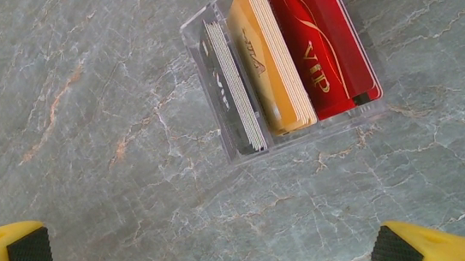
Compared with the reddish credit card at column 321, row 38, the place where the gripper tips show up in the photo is lower.
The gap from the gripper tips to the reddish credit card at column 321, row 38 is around 12.0 cm.
